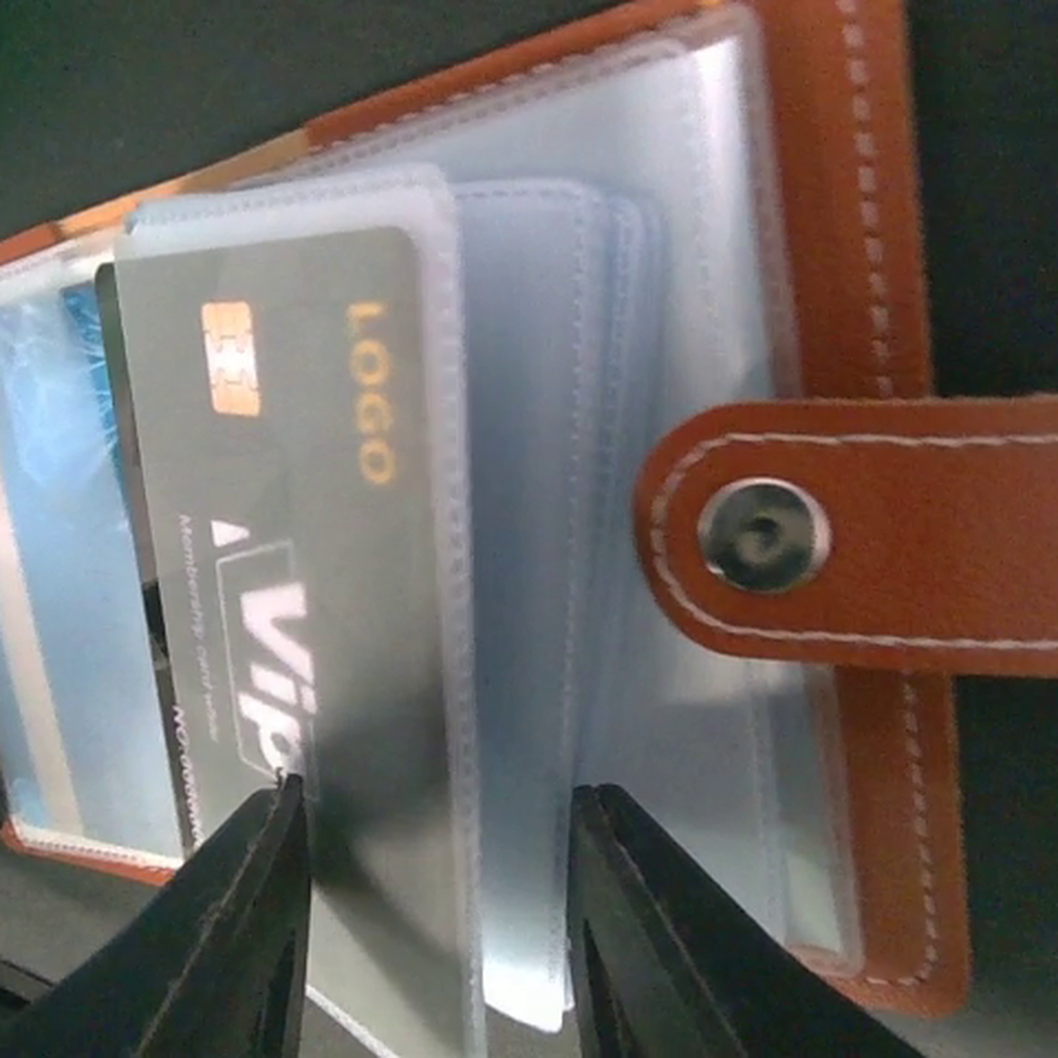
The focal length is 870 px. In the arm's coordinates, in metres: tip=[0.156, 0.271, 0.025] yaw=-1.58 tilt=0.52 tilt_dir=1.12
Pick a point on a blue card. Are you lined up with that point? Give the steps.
Blue card: pixel (47, 618)
Where the gripper would land: (437, 832)
Gap right in the picture ≈ -0.073 m
Gap up in the picture ≈ 0.011 m
Picture right, in the arm's axes = (cos(yaw), sin(yaw)) = (cos(-1.58), sin(-1.58)) = (-0.009, -1.000)
Picture up, in the arm's axes = (-sin(yaw), cos(yaw)) = (1.000, -0.009)
Move = gap right × picture right + gap up × picture up = -0.073 × (-0.009, -1.000) + 0.011 × (1.000, -0.009) = (0.012, 0.073) m
Goal = tip + move = (0.156, 0.271) + (0.012, 0.073) = (0.168, 0.344) m
Distance to move = √(0.012² + 0.073²) = 0.074 m
Lined up (within 0.02 m)? 0.074 ≥ 0.02, so no
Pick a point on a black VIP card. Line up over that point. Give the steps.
Black VIP card: pixel (311, 508)
Where the gripper would land: (437, 832)
Gap right in the picture ≈ -0.009 m
Gap up in the picture ≈ 0.038 m
Picture right, in the arm's axes = (cos(yaw), sin(yaw)) = (cos(-1.58), sin(-1.58)) = (-0.009, -1.000)
Picture up, in the arm's axes = (-sin(yaw), cos(yaw)) = (1.000, -0.009)
Move = gap right × picture right + gap up × picture up = -0.009 × (-0.009, -1.000) + 0.038 × (1.000, -0.009) = (0.038, 0.009) m
Goal = tip + move = (0.156, 0.271) + (0.038, 0.009) = (0.194, 0.280) m
Distance to move = √(0.038² + 0.009²) = 0.039 m
Lined up to begin with (within 0.02 m)? 0.039 ≥ 0.02, so no
